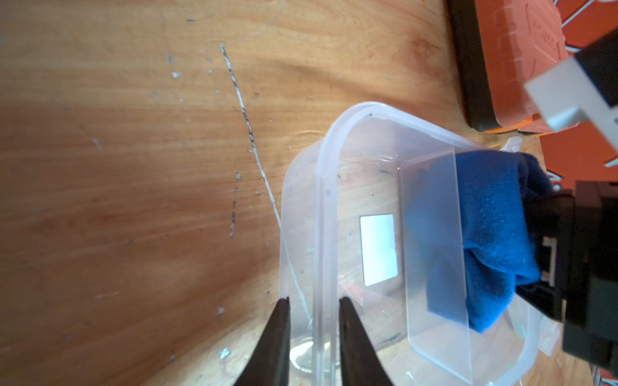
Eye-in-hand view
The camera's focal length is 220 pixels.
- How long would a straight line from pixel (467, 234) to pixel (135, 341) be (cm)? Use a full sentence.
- The estimated distance from pixel (135, 341) to pixel (467, 234) is 18.4 cm.
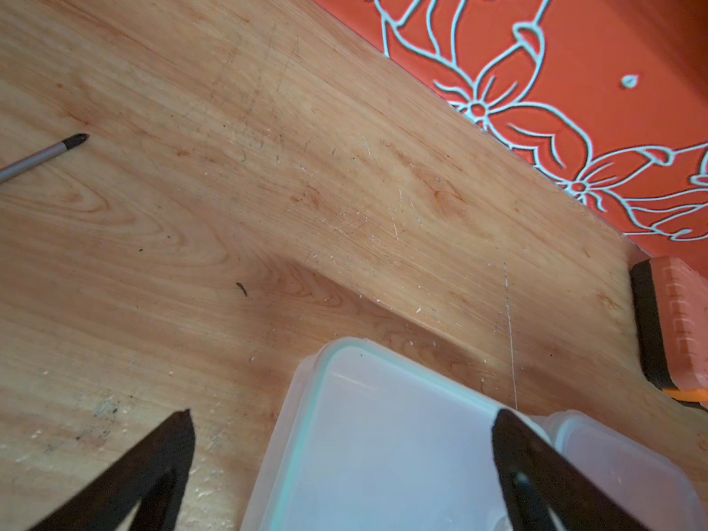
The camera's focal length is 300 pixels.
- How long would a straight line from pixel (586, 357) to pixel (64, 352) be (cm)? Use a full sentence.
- The estimated distance from pixel (64, 352) to pixel (586, 357) is 52.2 cm.
